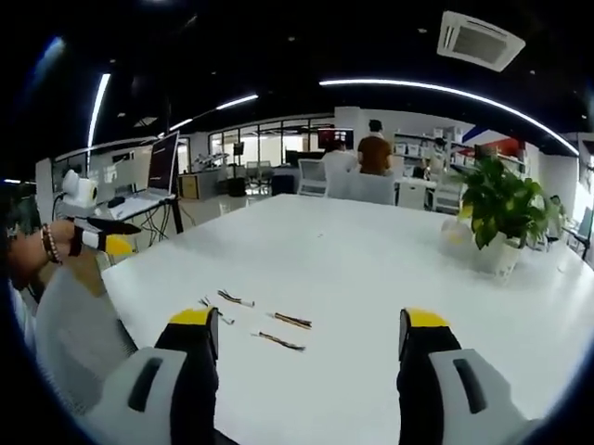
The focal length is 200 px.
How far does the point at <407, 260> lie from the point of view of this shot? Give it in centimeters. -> The camera sees the point at <407, 260> at a depth of 49.9 centimeters.
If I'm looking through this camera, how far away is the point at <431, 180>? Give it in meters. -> The camera is separated from the point at <431, 180> by 3.303 meters.
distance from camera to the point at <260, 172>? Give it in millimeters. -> In this image, the depth of the point at <260, 172> is roughly 5653 millimeters.
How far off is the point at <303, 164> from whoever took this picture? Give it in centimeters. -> From where the picture was taken, the point at <303, 164> is about 267.5 centimeters away.
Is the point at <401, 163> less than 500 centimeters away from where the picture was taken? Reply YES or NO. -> YES
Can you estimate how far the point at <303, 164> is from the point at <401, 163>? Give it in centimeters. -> The segment joining the point at <401, 163> and the point at <303, 164> has a length of 152.5 centimeters.
